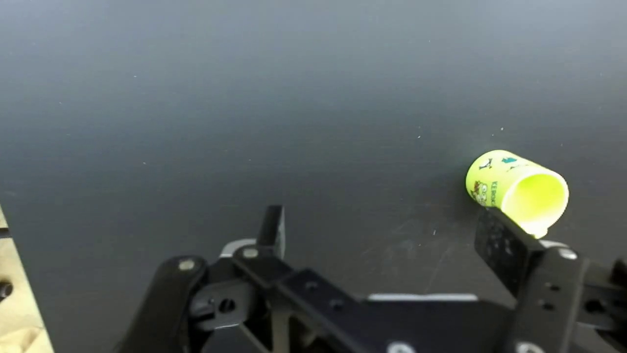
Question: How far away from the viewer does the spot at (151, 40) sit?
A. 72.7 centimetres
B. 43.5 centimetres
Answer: B

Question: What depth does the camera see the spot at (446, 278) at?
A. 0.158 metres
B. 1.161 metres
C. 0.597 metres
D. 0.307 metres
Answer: C

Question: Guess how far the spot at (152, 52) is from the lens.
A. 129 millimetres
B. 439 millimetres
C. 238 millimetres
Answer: B

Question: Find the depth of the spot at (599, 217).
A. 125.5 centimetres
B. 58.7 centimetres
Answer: B

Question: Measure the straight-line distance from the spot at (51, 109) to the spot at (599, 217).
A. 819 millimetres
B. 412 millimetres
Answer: A

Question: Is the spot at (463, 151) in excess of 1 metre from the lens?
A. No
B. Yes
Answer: A

